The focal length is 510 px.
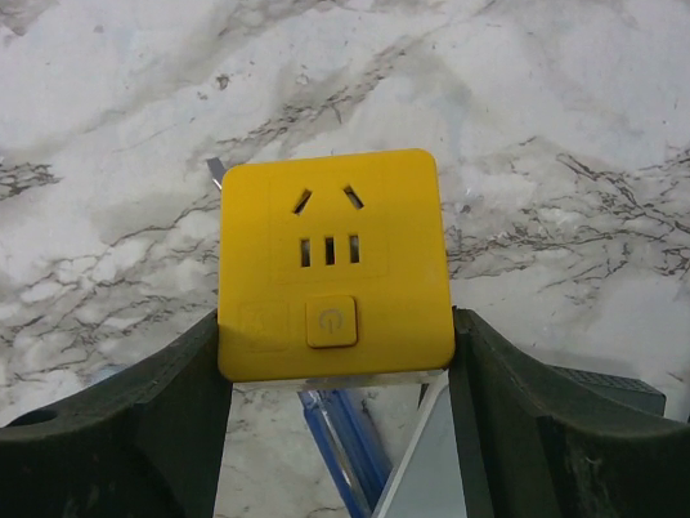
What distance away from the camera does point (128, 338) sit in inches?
10.57

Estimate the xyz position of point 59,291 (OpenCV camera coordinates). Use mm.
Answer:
(-152, 17, 275)

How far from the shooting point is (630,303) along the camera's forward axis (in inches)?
8.88

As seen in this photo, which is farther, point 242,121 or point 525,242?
point 242,121

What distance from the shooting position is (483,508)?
0.111 metres

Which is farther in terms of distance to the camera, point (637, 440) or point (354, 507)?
point (354, 507)

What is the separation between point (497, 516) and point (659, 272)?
0.174 m

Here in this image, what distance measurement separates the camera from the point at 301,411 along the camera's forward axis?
0.830 feet

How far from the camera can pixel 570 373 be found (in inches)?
8.77

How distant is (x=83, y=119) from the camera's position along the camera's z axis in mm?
271

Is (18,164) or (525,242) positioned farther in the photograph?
(18,164)

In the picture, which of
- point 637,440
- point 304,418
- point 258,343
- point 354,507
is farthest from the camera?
point 304,418

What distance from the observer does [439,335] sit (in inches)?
4.77

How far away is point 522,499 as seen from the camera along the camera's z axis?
8.4cm

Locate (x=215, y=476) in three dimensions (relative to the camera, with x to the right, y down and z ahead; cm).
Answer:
(-3.1, 5.2, 12.3)

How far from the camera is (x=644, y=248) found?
22.4 centimetres

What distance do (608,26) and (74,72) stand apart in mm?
270

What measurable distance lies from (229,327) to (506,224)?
0.153m

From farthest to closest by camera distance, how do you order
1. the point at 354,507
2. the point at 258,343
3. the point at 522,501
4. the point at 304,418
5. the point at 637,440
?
the point at 304,418, the point at 354,507, the point at 258,343, the point at 522,501, the point at 637,440

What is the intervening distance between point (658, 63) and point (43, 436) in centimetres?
26.5

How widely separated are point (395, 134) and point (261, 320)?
0.477 feet

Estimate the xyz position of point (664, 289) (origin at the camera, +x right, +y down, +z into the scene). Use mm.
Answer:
(147, 14, 223)

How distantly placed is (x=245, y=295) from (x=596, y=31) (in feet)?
0.678
